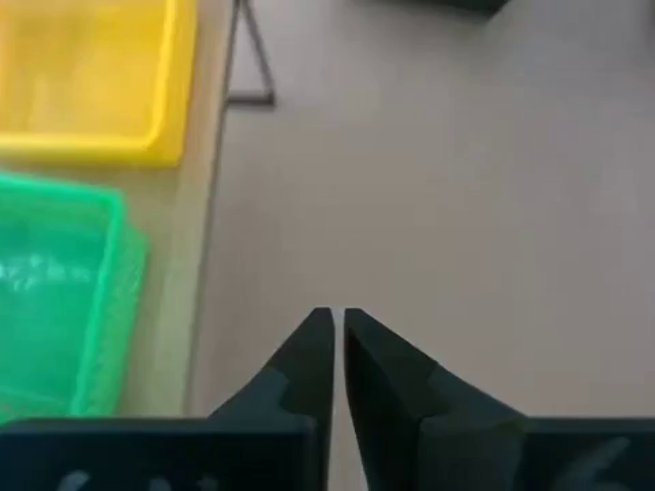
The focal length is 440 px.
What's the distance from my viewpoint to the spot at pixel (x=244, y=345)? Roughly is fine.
about 15 inches
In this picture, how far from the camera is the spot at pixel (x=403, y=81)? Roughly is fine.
about 15 inches
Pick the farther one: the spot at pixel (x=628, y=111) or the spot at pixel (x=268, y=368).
the spot at pixel (x=628, y=111)
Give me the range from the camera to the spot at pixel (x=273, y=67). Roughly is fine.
about 16 inches
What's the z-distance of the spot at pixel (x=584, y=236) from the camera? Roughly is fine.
about 15 inches
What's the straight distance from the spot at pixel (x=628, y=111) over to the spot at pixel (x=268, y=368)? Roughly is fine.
about 17 inches
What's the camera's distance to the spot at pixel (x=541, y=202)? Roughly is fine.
about 15 inches
